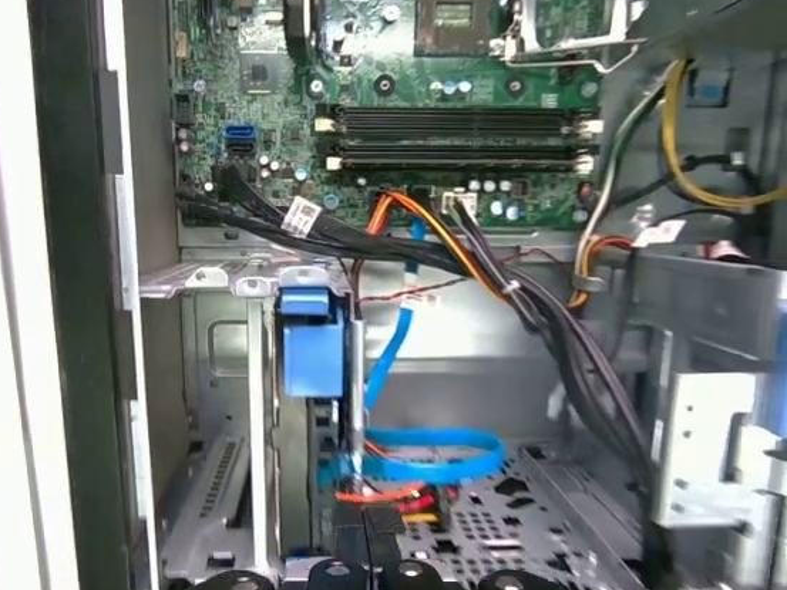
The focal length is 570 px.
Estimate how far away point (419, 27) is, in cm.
31.7
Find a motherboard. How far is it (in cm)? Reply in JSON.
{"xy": [349, 84], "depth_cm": 32.2}
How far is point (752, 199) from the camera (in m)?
0.287
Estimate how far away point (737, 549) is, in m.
0.221
